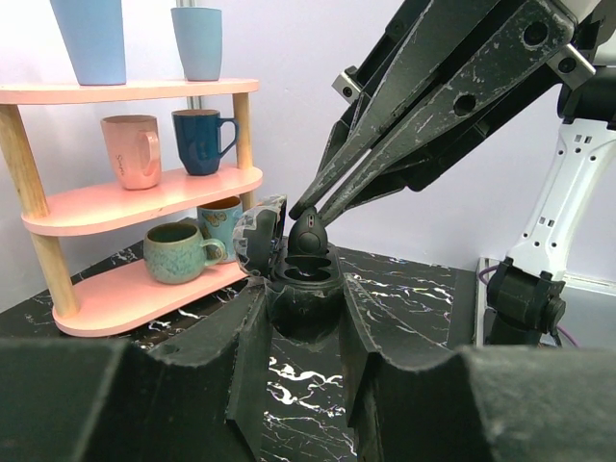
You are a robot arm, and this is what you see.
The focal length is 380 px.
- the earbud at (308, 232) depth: 14.6 centimeters
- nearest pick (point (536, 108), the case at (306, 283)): the case at (306, 283)
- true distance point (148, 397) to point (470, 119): 16.9 centimeters
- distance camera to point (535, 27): 12.7 centimeters
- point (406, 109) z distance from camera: 15.1 centimeters
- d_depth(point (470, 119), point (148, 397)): 13.0 centimeters
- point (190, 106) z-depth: 94.1 centimeters
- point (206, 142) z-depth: 67.6 centimeters
